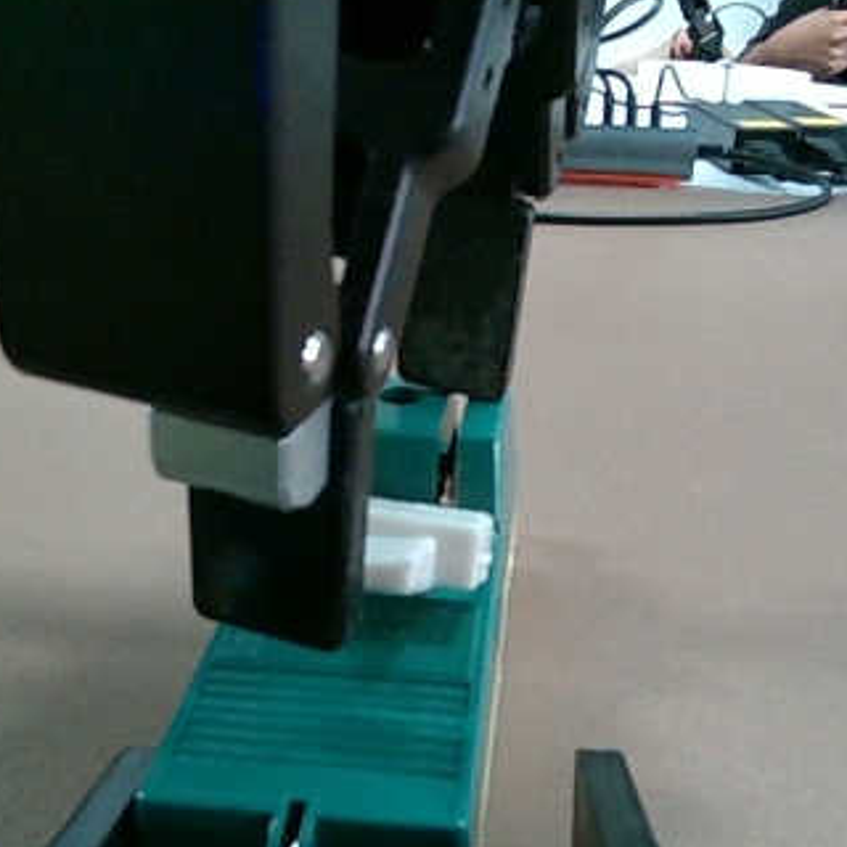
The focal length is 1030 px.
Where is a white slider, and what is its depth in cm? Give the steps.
Location: (422, 543)
Edges: (426, 591), (432, 507)
Size in pixels = √((432 - 426)² + (591 - 507)²) = 84 px
Real size ≈ 1.3 cm
Depth = focal length · real size / size in pixels = 1030 · 1.3 / 84 = 15.9 cm
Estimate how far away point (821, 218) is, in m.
0.539
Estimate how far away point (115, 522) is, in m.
0.247
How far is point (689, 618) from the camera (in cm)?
21.4
